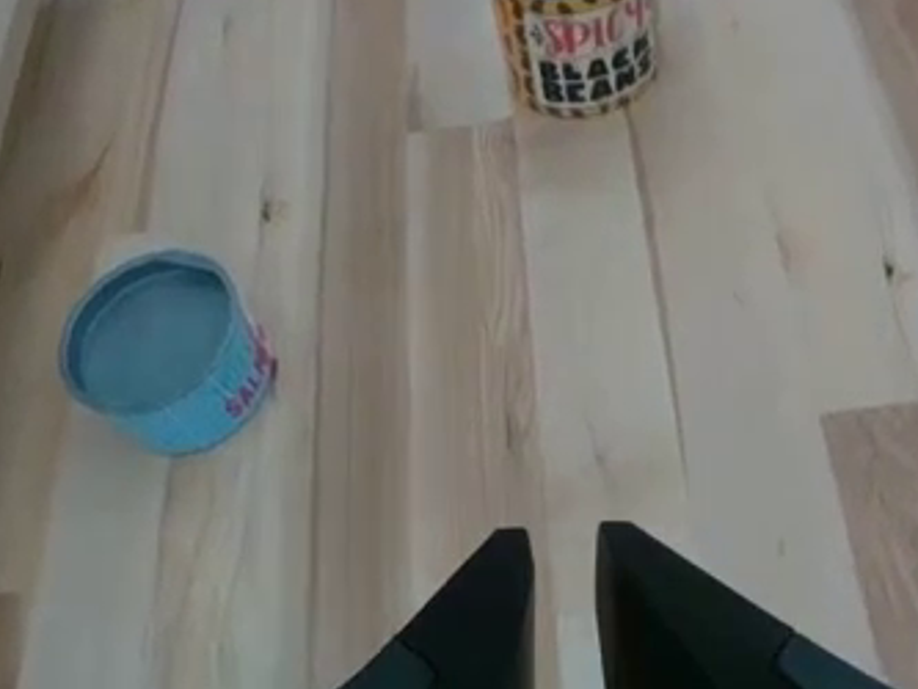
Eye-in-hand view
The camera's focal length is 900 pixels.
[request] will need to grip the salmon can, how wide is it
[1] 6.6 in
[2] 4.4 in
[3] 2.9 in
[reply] 3
